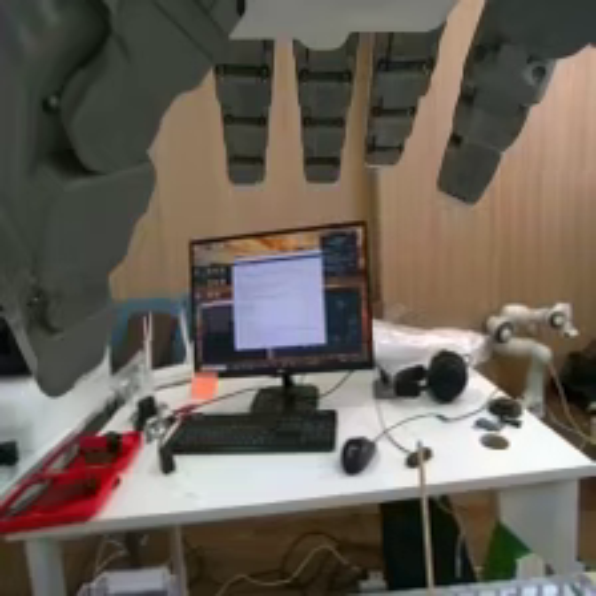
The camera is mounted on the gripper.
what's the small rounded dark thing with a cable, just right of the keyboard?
It's a computer mouse.
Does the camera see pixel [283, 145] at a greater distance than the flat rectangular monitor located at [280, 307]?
Yes
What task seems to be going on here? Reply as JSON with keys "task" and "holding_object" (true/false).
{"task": "robot hand hovering over a computer workstation, no clear manipulation yet", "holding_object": false}
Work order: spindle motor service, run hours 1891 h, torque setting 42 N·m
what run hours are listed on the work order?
1891 h
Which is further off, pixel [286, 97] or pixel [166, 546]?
Seen from the camera, of pixel [286, 97] and pixel [166, 546] the further one is pixel [286, 97].
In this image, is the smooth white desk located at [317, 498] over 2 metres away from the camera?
No
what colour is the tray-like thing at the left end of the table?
It's red.
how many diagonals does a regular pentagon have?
A regular pentagon has five diagonals.
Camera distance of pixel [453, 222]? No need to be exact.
The estimated depth of pixel [453, 222] from the camera is 2.5 metres.
